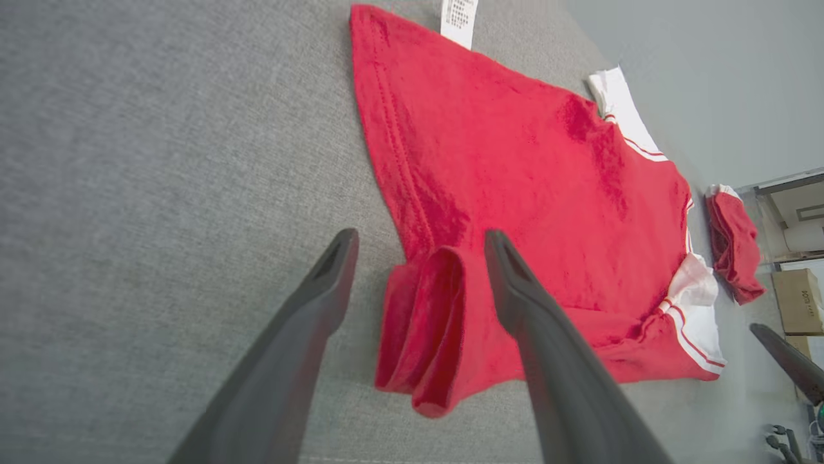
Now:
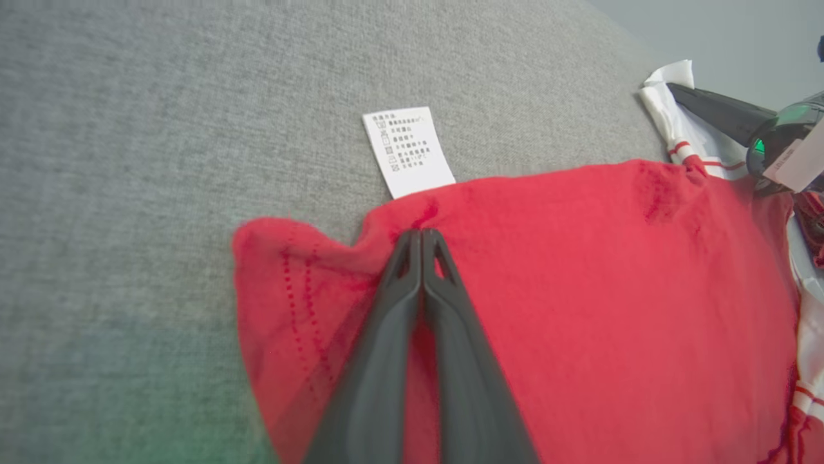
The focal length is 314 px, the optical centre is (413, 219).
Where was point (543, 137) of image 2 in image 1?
[517, 58]
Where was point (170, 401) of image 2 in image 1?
[323, 48]
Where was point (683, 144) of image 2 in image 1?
[611, 116]
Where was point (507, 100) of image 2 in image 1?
[501, 31]
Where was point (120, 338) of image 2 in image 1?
[310, 15]
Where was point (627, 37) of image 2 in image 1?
[598, 52]
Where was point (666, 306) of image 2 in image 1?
[569, 178]
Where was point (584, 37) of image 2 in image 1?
[563, 32]
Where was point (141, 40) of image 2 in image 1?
out of view
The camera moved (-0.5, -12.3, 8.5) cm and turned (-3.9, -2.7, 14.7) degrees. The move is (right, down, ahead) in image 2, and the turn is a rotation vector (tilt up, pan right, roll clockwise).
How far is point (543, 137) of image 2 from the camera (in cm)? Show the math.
Same point in image 1: (517, 58)
Lens distortion: small
Corrected for the turn = (517, 58) rotated by (3.9, 2.7, -14.7) degrees = (488, 3)
Parallax in y = 3 - 137 = -134 px
Pixels from centre = 3 - 219 = -216 px
Depth = (focal length * move down - pixels from centre * move ahead) / parallax = (314 * (-12.3) - (-216) * 8.5) / (-134) = (-3862.2 - (-1836)) / (-134) = -2026.2 / (-134) = 15.1 cm
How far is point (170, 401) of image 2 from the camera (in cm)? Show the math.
Same point in image 1: (323, 48)
Lens distortion: too large to triangulate
Depth ~ 6.6 cm
